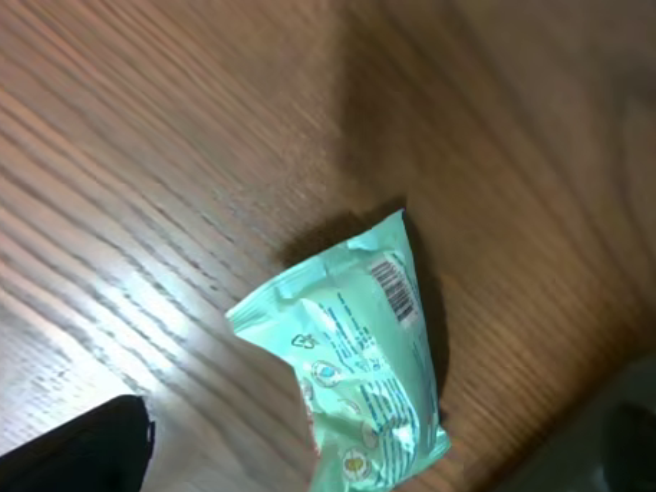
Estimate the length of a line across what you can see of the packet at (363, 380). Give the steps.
True size ≈ 9.9 cm
Edges: (312, 257), (404, 478)
Size in the image = √((404 − 312)² + (478 − 257)²) = 239 px
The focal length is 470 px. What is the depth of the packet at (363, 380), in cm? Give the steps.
Distance = focal length × true size ÷ size in the image = 470 × 9.9 ÷ 239 = 19.5 cm
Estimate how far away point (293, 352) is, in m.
0.19
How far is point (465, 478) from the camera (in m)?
0.25
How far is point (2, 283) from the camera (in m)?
0.20
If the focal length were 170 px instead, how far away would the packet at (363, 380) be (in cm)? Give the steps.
Distance = focal length × true size ÷ size in the image = 170 × 9.9 ÷ 239 = 7.0 cm
